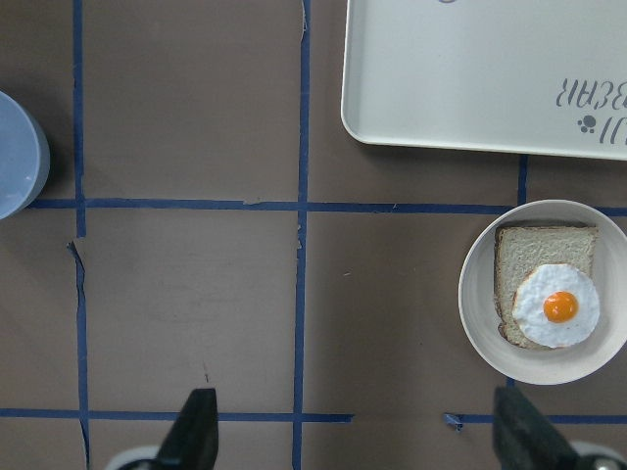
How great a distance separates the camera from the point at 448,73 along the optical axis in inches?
19.01

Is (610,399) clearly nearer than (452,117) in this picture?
No

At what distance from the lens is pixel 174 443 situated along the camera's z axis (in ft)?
0.373

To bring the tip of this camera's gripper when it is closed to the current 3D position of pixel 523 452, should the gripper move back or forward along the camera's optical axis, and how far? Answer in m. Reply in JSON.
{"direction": "back", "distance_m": 0.036}

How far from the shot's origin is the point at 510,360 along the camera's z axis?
0.496 m

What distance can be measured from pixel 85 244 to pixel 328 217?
0.265 m

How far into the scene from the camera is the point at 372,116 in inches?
19.06

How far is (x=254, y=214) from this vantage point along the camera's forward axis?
493 mm

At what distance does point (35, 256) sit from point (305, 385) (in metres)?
0.327

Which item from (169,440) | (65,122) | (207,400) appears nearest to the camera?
(169,440)

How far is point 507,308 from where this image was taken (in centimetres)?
48.7

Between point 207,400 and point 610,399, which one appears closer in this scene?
point 207,400

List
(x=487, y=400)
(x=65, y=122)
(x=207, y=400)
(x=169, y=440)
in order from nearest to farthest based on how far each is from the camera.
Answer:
(x=169, y=440), (x=207, y=400), (x=65, y=122), (x=487, y=400)

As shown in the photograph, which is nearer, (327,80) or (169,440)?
(169,440)

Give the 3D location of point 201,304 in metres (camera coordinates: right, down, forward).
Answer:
(-0.126, 0.074, 0.499)

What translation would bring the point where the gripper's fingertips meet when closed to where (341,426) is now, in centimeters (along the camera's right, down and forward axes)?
(1.6, 15.7, 35.3)

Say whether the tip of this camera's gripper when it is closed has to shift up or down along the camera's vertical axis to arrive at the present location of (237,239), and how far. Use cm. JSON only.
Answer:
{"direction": "up", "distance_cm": 5.5}

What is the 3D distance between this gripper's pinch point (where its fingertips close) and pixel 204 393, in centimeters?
5.2

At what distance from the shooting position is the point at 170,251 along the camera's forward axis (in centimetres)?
49.4

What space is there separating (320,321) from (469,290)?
0.542ft

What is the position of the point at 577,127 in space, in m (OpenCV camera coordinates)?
(0.283, -0.118, 0.490)

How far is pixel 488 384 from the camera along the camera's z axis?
513mm

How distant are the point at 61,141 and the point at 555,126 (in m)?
0.531

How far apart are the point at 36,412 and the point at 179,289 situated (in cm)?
21.4

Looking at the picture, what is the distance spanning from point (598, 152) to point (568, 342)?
208mm

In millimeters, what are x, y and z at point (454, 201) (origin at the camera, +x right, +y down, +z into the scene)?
(150, -39, 496)

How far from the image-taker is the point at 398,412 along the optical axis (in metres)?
0.513
